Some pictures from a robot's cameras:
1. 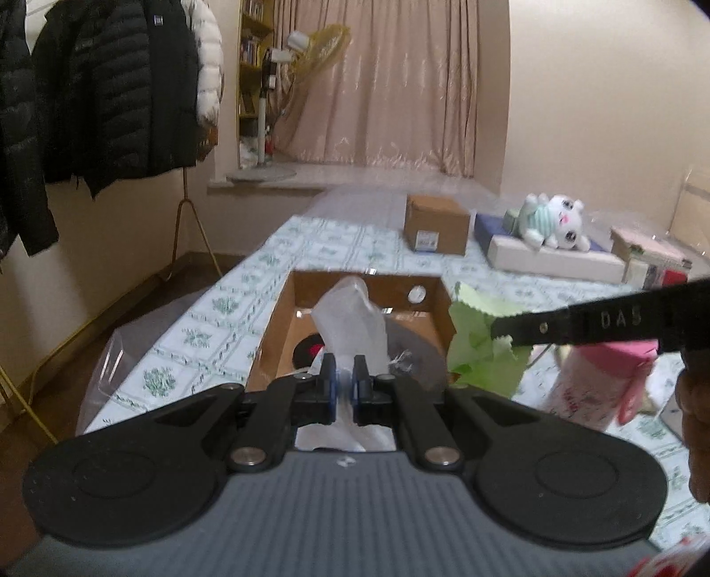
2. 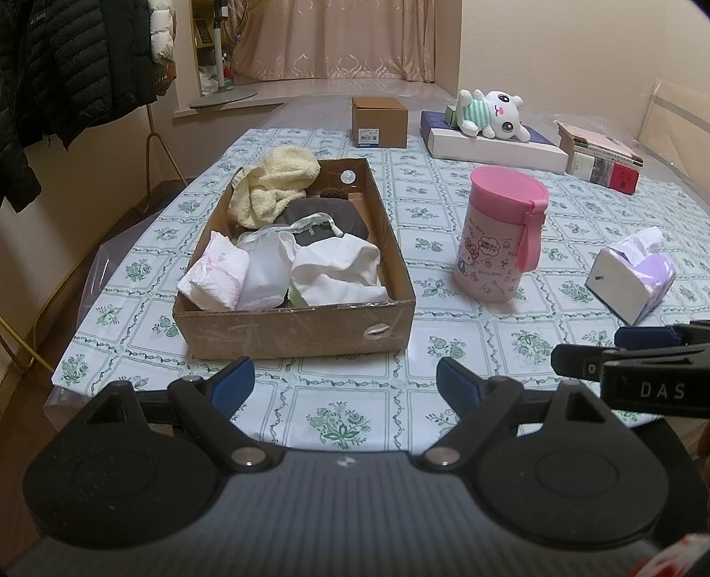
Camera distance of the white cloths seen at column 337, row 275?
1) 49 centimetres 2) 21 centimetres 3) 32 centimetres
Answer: 3
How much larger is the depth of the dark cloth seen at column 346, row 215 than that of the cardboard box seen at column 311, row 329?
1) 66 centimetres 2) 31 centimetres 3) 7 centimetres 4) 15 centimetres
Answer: 4
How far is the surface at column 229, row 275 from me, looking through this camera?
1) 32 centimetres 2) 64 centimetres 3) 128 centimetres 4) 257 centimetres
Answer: 1
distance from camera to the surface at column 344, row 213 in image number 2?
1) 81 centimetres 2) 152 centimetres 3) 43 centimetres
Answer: 3
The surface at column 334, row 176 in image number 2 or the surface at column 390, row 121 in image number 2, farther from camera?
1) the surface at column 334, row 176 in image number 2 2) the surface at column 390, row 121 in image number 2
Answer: 2
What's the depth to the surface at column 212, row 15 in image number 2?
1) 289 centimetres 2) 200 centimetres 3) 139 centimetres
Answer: 3
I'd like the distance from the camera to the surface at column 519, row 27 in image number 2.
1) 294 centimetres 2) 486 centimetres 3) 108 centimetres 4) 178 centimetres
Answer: 3
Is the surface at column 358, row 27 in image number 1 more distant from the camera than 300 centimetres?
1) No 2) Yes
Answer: 1
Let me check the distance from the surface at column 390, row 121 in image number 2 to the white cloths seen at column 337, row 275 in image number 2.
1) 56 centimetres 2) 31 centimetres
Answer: 1
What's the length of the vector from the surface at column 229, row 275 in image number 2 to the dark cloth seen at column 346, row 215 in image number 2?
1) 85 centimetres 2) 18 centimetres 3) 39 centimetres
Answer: 2
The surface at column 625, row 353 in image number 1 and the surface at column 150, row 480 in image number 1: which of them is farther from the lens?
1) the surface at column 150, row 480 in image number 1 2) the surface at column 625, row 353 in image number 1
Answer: 2
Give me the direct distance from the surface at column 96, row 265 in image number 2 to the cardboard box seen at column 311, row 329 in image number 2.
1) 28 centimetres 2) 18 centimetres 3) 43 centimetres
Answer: 3
